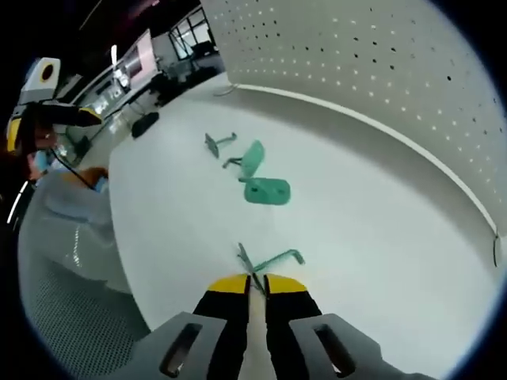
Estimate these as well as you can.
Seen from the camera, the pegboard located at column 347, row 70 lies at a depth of 15.8 centimetres.
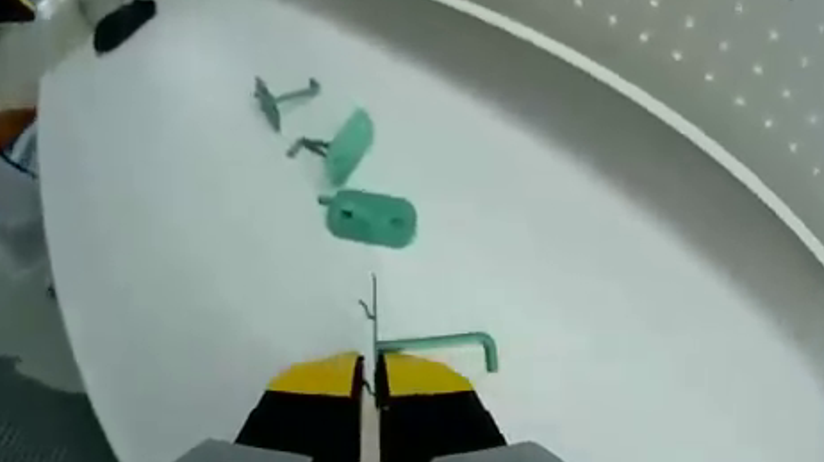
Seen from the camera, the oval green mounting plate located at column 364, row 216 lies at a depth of 18.1 centimetres.
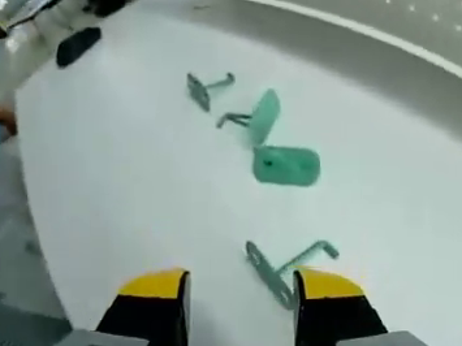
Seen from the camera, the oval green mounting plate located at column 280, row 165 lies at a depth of 17.7 centimetres.
